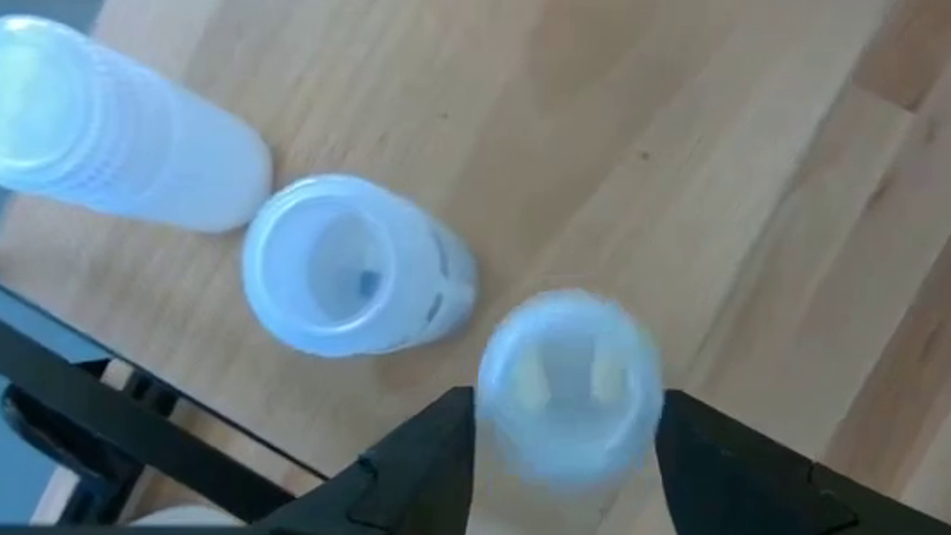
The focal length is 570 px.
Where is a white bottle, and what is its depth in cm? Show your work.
Position in the image: (83, 133)
Opposite edges: (91, 207), (128, 58)
Apparent span = √((128 − 91)² + (207 − 58)²) = 154 px
Real span ≈ 3.1 cm
Distance = focal length × real span / apparent span = 570 × 3.1 / 154 = 11.5 cm
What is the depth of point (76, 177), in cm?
10.7
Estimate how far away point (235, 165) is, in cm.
14.3
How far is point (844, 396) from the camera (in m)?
0.29
